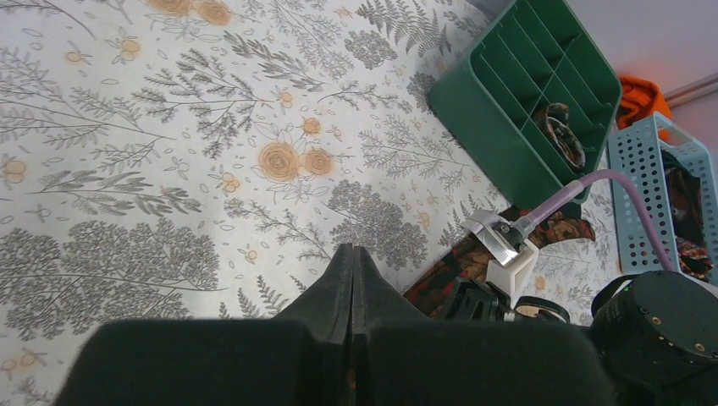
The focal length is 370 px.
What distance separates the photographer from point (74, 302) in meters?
0.249

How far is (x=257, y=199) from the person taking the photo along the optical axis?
1.084ft

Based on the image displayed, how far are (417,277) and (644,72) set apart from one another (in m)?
0.695

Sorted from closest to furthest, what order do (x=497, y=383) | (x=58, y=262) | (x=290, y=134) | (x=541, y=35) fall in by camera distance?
(x=497, y=383) → (x=58, y=262) → (x=290, y=134) → (x=541, y=35)

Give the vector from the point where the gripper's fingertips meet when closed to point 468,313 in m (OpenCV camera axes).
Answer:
(0.078, 0.056, 0.105)

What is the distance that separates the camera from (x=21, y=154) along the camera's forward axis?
254 mm

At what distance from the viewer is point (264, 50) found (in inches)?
14.54

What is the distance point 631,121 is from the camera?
71.4 centimetres

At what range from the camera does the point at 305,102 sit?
379 millimetres

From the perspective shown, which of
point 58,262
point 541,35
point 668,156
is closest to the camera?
point 58,262

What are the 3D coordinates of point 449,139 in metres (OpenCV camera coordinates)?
(0.116, -0.088, 0.475)

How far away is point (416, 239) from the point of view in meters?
0.410

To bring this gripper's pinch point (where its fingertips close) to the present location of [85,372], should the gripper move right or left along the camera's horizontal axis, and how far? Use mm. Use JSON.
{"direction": "left", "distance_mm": 21}

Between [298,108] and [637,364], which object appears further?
[298,108]

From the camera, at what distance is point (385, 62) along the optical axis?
0.451 m

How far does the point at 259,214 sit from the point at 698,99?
3.026 feet

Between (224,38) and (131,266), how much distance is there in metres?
0.226

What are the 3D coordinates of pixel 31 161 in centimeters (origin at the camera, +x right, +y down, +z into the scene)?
(-23.4, -3.3, 25.6)

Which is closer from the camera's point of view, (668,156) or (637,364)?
(637,364)

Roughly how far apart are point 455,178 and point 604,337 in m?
0.263

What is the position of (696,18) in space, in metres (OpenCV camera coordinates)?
(0.553, -0.312, 0.596)

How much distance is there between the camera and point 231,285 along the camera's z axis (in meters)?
0.303

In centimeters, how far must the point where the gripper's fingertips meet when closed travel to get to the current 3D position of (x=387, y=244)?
24.3

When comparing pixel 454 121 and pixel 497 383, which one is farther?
pixel 454 121

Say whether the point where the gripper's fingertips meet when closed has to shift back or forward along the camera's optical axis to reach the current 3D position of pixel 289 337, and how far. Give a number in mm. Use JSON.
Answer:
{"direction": "back", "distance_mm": 116}

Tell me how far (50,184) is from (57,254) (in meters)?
0.050

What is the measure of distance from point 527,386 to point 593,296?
64.1cm
